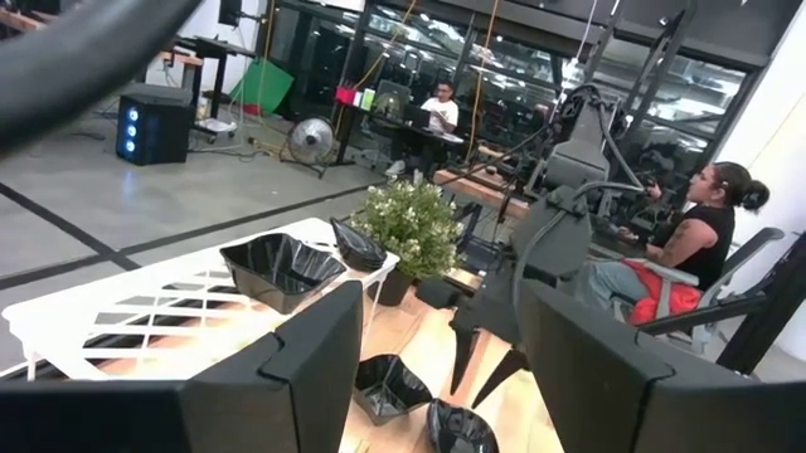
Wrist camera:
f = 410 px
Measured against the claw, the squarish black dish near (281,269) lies left.
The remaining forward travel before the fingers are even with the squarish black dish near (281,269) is 25.4cm.
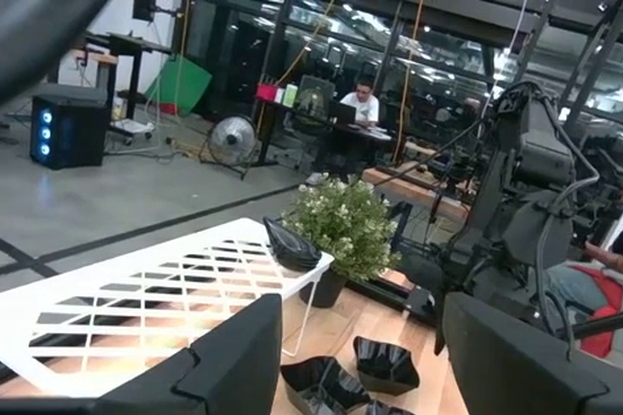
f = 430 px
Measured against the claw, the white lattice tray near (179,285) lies left.
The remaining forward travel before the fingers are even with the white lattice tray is 24.9cm.
